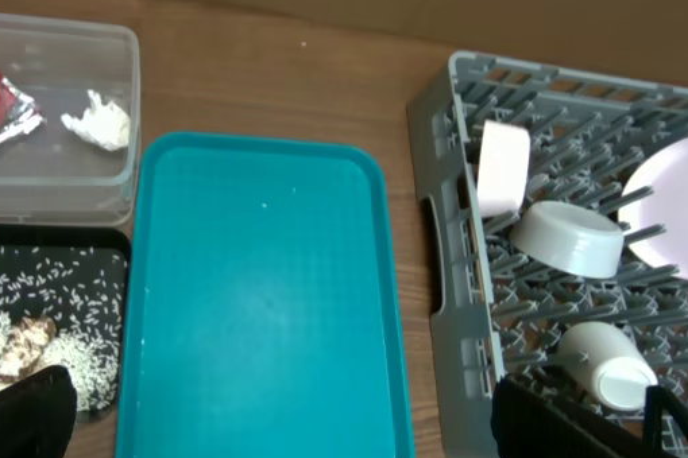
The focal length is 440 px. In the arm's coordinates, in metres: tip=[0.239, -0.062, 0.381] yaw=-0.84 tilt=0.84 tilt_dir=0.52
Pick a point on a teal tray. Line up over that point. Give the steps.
Teal tray: at (265, 388)
Spot straight below the gripper: (197, 398)
Gap right in the image ≈ 0.070 m
Gap up in the image ≈ 0.011 m
Image right, in the arm's axes = (cos(yaw), sin(yaw)) = (cos(-0.84), sin(-0.84)) = (0.667, -0.745)
Image up, in the arm's axes = (-sin(yaw), cos(yaw)) = (0.745, 0.667)
Move = gap right × image right + gap up × image up = 0.070 × (0.667, -0.745) + 0.011 × (0.745, 0.667) = (0.055, -0.045) m
New position = tip + move = (0.239, -0.062) + (0.055, -0.045) = (0.294, -0.107) m
Length of the move = √(0.055² + (-0.045)²) = 0.071 m
Already lined up (within 0.02 m)? 0.071 ≥ 0.02, so no
